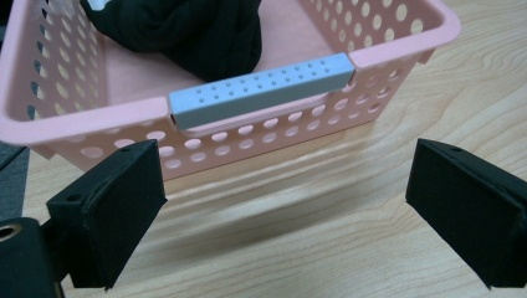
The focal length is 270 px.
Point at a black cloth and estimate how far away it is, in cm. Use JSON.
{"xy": [204, 32], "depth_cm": 18.2}
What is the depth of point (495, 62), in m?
0.239
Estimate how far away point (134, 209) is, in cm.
7.7
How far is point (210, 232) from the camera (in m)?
0.161
